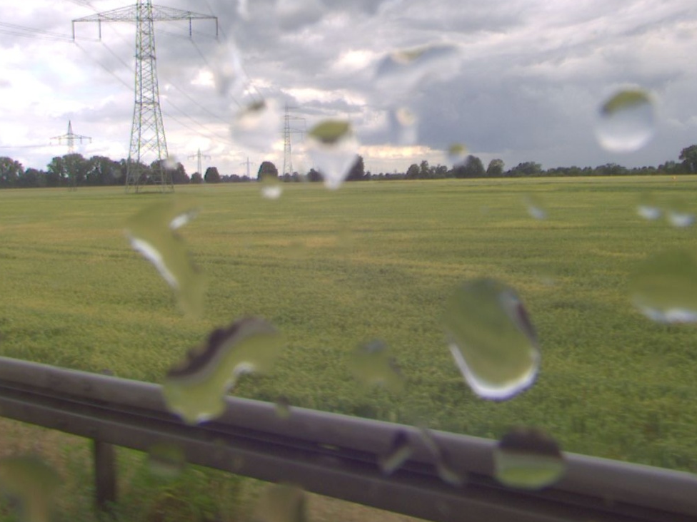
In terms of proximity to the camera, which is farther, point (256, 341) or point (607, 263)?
point (607, 263)

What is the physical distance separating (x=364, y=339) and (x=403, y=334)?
0.80m

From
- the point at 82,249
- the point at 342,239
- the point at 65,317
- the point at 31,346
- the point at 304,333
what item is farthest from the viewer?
the point at 342,239

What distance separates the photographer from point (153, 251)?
2856cm

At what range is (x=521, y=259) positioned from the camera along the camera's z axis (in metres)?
23.7

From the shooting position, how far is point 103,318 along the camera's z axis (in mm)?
13840

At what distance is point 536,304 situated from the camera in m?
15.2

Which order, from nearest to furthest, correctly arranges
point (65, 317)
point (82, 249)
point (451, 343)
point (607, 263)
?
1. point (451, 343)
2. point (65, 317)
3. point (607, 263)
4. point (82, 249)

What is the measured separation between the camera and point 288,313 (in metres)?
14.6

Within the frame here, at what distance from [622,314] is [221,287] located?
9.52m

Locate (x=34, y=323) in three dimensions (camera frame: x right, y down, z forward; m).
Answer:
(-5.81, 1.11, 13.02)

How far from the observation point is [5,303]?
15492 millimetres

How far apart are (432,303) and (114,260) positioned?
14185 mm

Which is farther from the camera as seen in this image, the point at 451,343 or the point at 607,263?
the point at 607,263

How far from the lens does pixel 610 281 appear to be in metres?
18.6

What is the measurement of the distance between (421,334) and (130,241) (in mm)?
23647

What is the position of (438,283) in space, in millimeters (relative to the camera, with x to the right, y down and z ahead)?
(2399, 559, 18778)

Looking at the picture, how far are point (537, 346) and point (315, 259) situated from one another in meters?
13.8

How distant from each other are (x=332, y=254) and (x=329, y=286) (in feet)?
28.8

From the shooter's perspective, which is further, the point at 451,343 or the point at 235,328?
the point at 235,328

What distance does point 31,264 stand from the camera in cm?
2384

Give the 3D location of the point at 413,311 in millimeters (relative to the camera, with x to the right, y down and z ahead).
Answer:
(1364, 1008, 14760)

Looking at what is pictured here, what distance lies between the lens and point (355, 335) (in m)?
12.7
